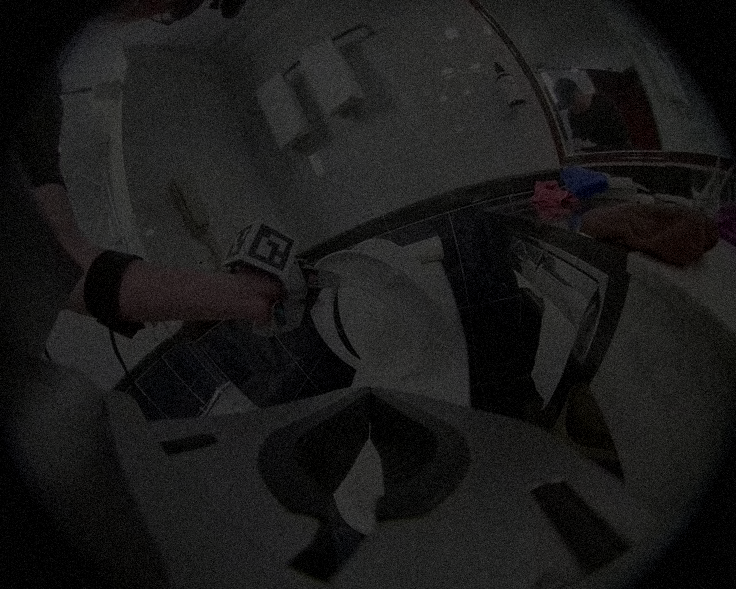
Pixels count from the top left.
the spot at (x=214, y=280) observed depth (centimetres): 17.5
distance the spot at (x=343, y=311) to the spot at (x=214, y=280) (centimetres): 43.8
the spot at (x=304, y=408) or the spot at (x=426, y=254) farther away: spot at (x=426, y=254)
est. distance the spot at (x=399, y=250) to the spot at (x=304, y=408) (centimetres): 43.9
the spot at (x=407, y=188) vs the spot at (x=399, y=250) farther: spot at (x=407, y=188)
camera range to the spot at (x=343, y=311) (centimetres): 59.5
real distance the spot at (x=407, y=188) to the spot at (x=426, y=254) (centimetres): 24.7
